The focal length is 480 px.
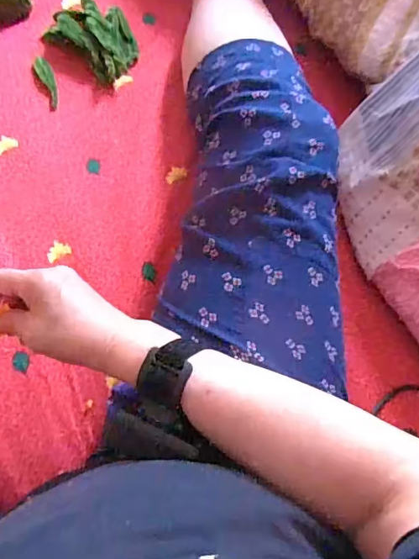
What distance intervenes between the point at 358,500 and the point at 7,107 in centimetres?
55.9

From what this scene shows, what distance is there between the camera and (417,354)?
0.50m

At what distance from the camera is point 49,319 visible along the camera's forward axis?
0.35 m

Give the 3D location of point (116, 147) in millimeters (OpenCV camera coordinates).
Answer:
(-110, -155, 564)

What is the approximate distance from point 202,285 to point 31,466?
0.24m

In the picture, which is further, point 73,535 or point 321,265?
point 321,265

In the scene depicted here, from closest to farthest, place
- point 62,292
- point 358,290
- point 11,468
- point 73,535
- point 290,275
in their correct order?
point 73,535
point 62,292
point 290,275
point 11,468
point 358,290

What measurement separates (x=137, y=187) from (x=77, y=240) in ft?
0.30

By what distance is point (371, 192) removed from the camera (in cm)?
50.5

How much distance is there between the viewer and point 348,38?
1.767 feet

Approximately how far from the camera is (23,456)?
18.25 inches

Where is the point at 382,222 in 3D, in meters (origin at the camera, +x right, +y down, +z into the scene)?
(0.180, -0.059, 0.497)

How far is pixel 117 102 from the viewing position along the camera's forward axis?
0.58 meters

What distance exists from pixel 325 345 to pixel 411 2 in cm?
38.8

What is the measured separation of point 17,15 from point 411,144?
0.51m

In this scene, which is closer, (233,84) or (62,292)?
(62,292)

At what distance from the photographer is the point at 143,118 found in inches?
22.59

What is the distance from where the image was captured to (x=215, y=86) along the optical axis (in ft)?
1.63

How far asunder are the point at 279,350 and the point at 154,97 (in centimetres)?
36.2

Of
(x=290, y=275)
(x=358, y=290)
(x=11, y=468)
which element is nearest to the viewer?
(x=290, y=275)

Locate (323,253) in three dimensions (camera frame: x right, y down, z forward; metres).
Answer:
(0.101, -0.023, 0.421)

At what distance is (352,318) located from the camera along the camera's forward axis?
1.661 ft

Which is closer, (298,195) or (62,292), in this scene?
(62,292)
